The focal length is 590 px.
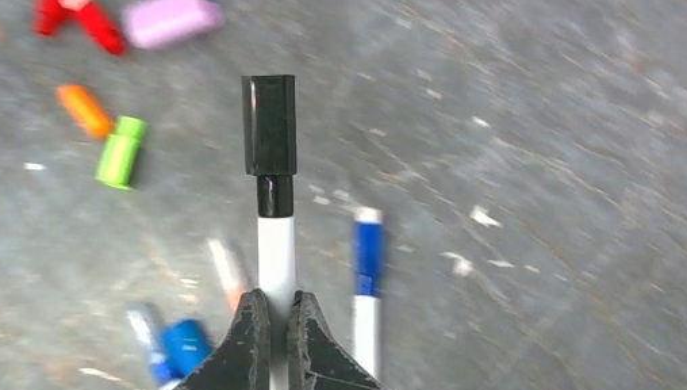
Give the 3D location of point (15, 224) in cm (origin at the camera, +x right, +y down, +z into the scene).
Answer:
(-16.9, 1.5, 28.5)

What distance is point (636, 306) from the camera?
0.26 metres

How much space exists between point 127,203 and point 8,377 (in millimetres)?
103

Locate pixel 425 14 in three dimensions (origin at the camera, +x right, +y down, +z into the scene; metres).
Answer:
(0.040, -0.089, 0.303)

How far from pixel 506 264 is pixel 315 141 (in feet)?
0.35

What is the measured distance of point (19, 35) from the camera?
0.31 m

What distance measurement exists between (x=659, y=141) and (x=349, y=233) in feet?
0.48

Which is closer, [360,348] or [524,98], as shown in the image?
[360,348]

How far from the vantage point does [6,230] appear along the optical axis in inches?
11.20

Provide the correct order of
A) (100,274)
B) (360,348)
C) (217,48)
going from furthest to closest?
(217,48), (100,274), (360,348)

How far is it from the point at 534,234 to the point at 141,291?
0.612 feet

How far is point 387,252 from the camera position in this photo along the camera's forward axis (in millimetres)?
274

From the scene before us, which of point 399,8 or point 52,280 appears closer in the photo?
point 52,280

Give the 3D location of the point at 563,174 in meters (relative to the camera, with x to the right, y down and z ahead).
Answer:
(0.100, -0.009, 0.280)

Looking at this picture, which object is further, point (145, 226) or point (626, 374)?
point (145, 226)

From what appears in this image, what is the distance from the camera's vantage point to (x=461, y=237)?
0.27 m

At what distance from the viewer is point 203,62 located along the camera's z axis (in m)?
0.30

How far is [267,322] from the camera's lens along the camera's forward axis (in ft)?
0.38

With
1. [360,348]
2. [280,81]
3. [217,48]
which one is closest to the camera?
[280,81]

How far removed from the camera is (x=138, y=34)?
290 mm

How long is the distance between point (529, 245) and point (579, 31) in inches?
4.24

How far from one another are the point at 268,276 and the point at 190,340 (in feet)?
0.44

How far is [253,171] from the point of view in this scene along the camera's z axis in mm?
136
